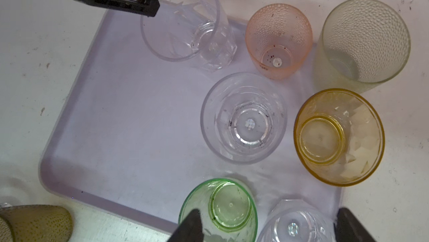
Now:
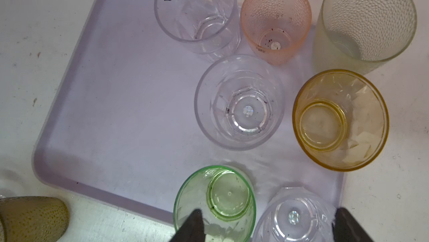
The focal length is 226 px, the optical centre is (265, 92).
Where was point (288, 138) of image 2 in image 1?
[288, 151]
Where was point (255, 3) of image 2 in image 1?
[259, 22]
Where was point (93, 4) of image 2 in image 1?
[103, 17]
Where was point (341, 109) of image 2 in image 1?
[339, 124]
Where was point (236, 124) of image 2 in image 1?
[238, 136]
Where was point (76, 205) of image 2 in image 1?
[80, 214]
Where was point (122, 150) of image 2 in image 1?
[127, 161]
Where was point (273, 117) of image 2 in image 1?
[274, 131]
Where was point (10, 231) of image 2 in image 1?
[18, 240]
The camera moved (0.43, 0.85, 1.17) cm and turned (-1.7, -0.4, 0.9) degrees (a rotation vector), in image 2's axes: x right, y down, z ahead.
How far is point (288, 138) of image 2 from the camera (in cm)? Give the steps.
In image 1: (288, 151)
Lens distortion: small
Without the rotation = (288, 151) rotated by (1.7, 0.4, -0.9) degrees = (290, 144)
Parallax in y = 144 - 138 = 6 px, too small to triangulate
Estimated depth ≈ 28.5 cm
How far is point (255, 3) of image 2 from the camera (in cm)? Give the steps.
In image 1: (259, 22)
Lens distortion: small, but non-square pixels can throw off triangulation
Estimated depth ≈ 25.3 cm
